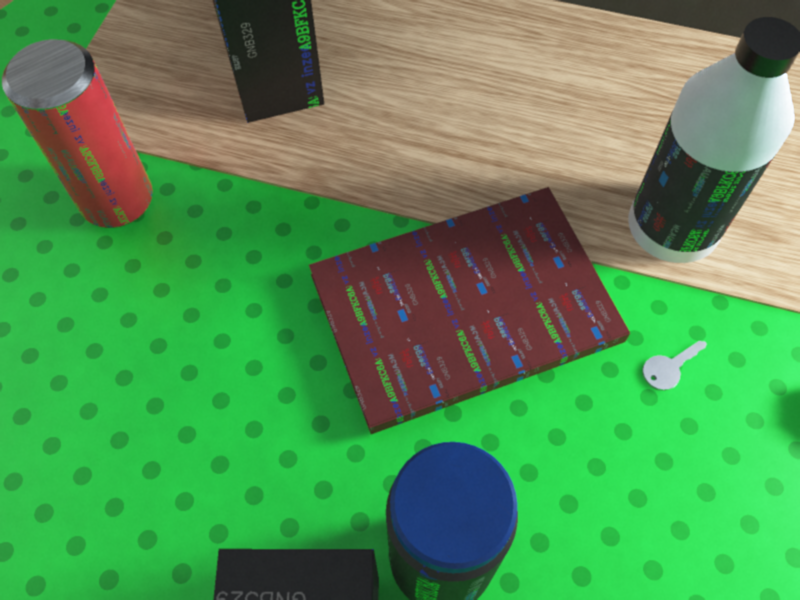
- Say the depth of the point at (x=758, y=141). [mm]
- 455 mm
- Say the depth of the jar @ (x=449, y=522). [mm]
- 358 mm
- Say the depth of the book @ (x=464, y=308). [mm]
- 536 mm
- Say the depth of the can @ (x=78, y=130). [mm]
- 492 mm
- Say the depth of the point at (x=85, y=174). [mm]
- 526 mm
